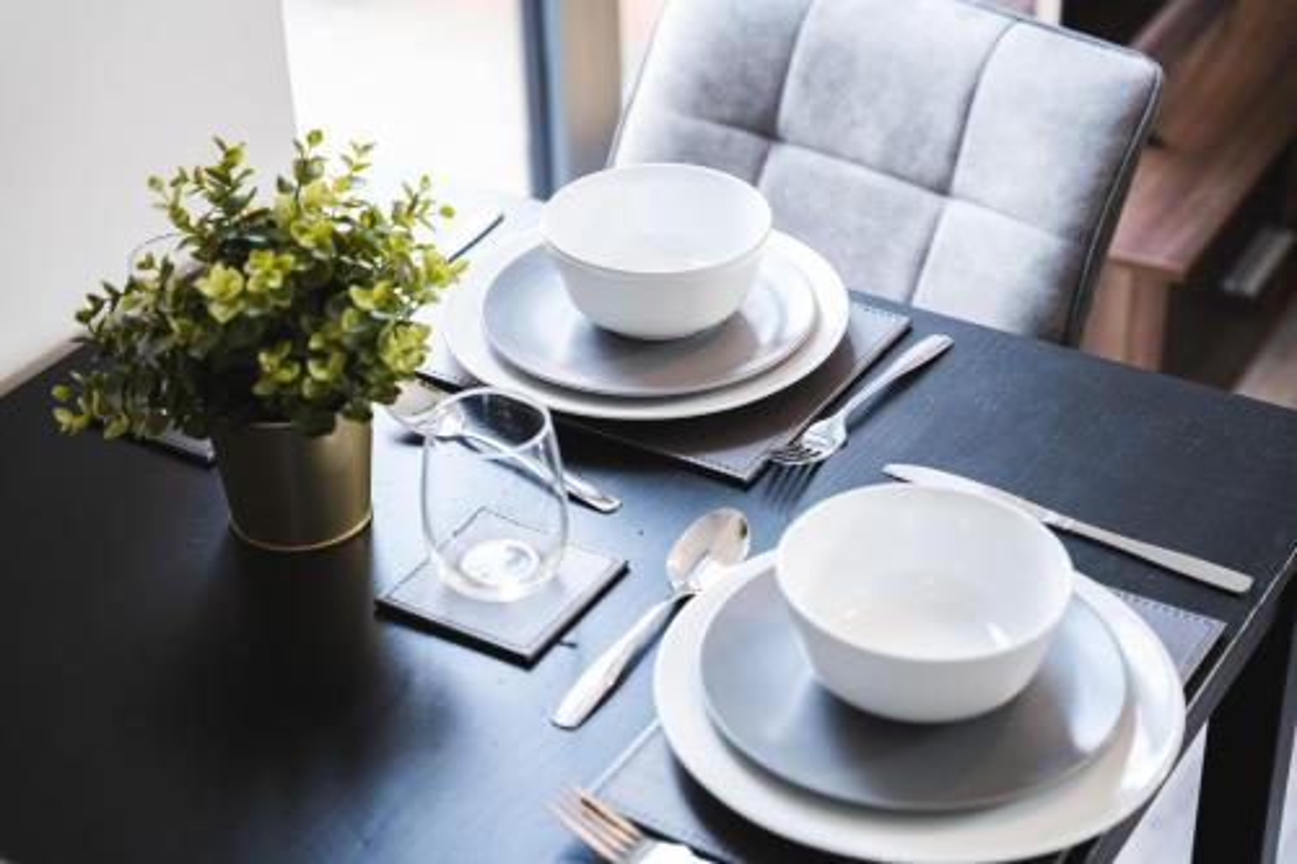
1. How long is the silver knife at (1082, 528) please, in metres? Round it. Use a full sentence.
The length of the silver knife at (1082, 528) is about 0.2 meters.
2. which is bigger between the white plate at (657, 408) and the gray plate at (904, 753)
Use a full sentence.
The bigger of the two, the white plate at (657, 408) or the gray plate at (904, 753), is the white plate.
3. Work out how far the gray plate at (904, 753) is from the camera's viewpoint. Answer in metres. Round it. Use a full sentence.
The gray plate at (904, 753) lies at roughly 1.6 meters from the camera.
